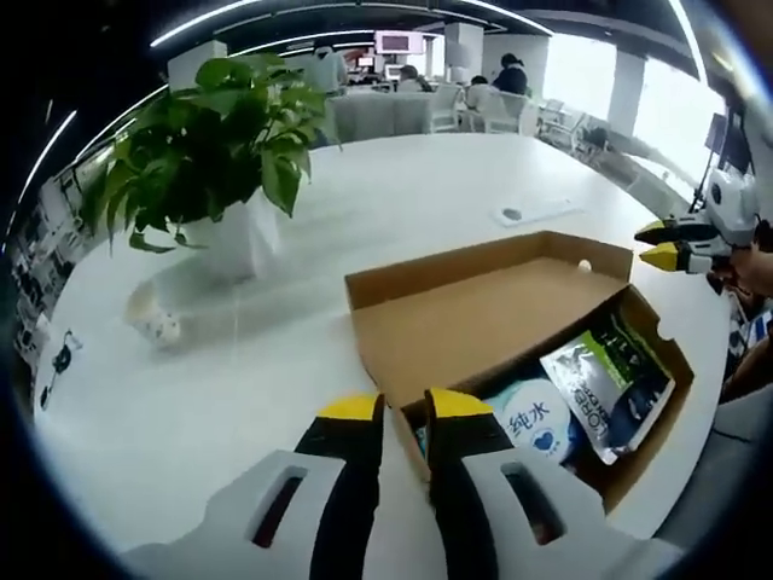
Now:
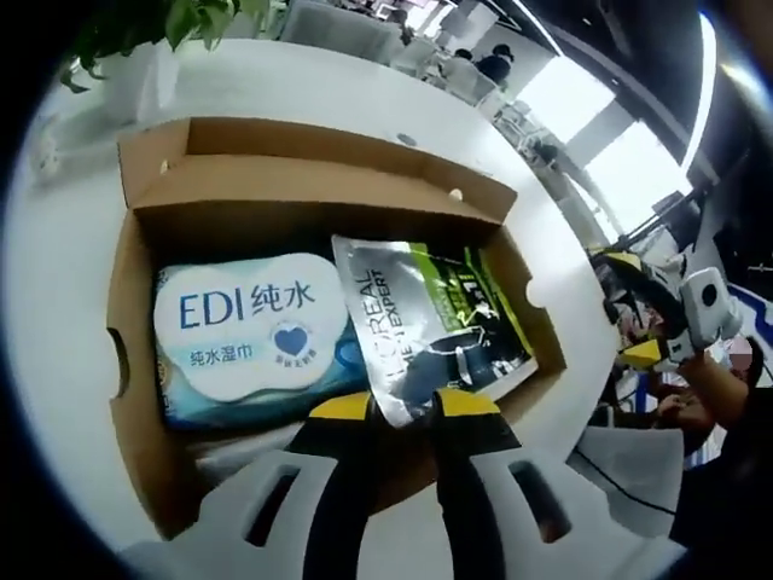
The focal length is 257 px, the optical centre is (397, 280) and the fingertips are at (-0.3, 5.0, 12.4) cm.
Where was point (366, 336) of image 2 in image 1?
[583, 418]
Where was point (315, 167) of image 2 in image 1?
[475, 288]
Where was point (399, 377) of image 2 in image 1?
[605, 434]
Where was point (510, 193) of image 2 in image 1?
[628, 253]
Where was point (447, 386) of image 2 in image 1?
[629, 426]
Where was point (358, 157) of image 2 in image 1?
[497, 261]
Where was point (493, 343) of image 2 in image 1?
[646, 384]
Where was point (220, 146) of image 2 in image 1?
[382, 295]
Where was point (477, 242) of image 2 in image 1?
[616, 304]
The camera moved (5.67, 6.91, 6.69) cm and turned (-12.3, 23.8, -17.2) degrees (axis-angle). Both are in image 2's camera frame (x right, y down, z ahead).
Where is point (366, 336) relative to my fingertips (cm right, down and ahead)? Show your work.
Match in image 1: (583, 418)
Lens distortion: too large to triangulate
Depth ≈ 13.2 cm
Right of the camera = (x − centre x) × depth / focal length = (366 − 397) × 13.2 / 257 = -1.6 cm
Down from the camera = (y − centre y) × depth / focal length = (336 − 280) × 13.2 / 257 = 2.9 cm
Offset = (right, down, depth) − fingertips = (-1.6, 2.9, 13.2) − (-0.3, 5.0, 12.4) = (-1.3, -2.1, 0.8) cm
If I closed now, would that point be between the fingertips? no
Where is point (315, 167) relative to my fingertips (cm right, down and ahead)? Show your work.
Match in image 1: (475, 288)
Lens distortion: too large to triangulate
Depth ≈ 23.3 cm
Right of the camera ≈ -8.2 cm
Down from the camera ≈ -11.4 cm
Offset = (right, down, depth) − fingertips = (-8.2, -11.4, 23.3) − (-0.3, 5.0, 12.4) = (-7.9, -16.4, 10.9) cm
If I closed now, would that point be between the fingertips? no
